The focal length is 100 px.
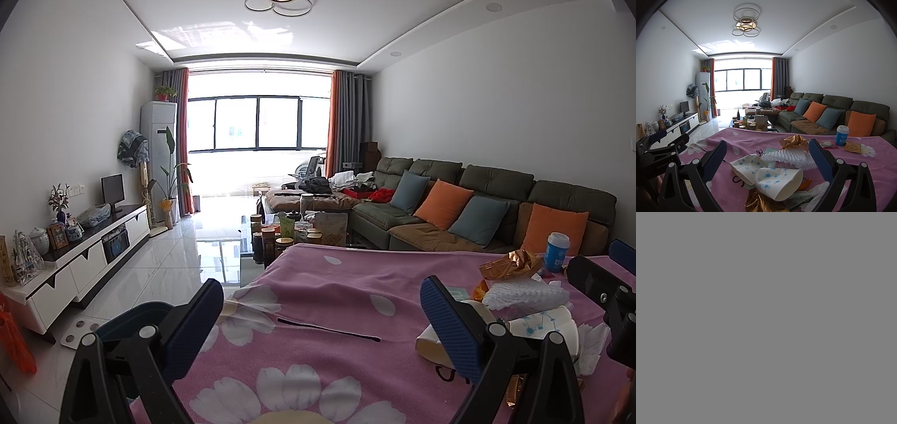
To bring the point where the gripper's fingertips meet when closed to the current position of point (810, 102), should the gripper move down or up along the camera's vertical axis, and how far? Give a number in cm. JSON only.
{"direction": "up", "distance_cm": 24.2}

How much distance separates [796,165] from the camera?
0.188 meters

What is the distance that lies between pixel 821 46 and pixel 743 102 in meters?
3.959

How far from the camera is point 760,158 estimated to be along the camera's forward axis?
238 millimetres

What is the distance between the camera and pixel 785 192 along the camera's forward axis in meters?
0.115

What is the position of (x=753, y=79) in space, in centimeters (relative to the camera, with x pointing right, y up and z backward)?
(-66.2, 160.6, -461.8)

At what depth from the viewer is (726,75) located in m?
4.245

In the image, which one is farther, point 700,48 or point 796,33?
point 700,48

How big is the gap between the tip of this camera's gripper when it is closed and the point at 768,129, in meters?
1.194

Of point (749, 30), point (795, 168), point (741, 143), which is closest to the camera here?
point (795, 168)

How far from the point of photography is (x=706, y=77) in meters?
2.806

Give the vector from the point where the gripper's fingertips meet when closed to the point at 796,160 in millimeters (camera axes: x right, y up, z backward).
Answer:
(61, -65, -62)

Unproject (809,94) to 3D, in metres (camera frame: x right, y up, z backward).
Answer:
(0.998, 0.425, -2.222)

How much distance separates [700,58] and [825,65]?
3.908 m

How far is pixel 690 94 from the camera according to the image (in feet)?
7.588

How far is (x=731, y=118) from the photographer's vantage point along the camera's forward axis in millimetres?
3267

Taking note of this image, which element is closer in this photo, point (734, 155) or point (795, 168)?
point (795, 168)

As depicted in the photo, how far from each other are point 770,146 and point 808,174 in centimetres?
18.0

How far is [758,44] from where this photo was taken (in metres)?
2.489

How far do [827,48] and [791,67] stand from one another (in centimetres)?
188.2

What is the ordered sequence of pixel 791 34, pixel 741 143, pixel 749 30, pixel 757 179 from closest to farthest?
pixel 757 179
pixel 741 143
pixel 749 30
pixel 791 34

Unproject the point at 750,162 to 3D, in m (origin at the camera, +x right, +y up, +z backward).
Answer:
(-0.043, -0.128, -0.230)

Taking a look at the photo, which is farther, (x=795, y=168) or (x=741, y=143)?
(x=741, y=143)

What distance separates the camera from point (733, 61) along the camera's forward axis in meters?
3.474

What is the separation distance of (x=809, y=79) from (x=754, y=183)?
2.748 metres

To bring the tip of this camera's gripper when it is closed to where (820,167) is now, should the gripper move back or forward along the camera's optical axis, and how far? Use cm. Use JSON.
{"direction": "back", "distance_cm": 5.5}

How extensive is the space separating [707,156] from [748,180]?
0.149 m
